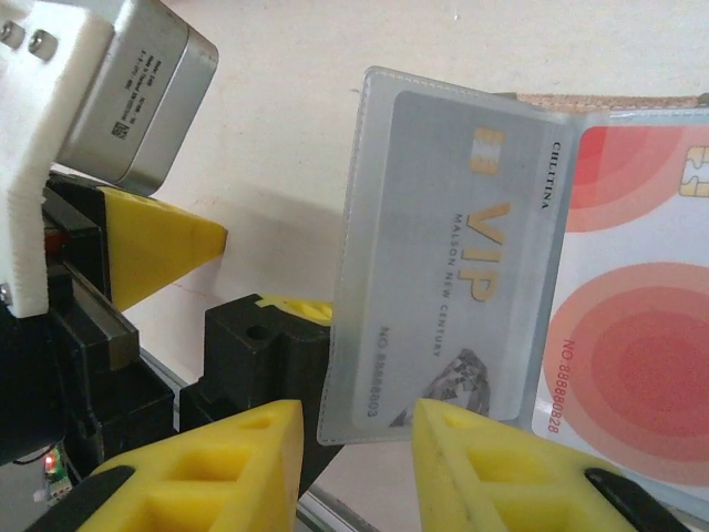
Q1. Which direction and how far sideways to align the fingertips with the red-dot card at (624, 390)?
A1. Approximately 6.8 cm right.

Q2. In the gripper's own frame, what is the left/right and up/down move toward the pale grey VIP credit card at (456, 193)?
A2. Go 2.4 cm right and 4.0 cm up.

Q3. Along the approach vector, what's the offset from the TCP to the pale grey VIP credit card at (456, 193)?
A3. Roughly 3.5 cm ahead of the tips.

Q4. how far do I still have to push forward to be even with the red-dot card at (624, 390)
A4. 1.6 cm in the pointing direction.

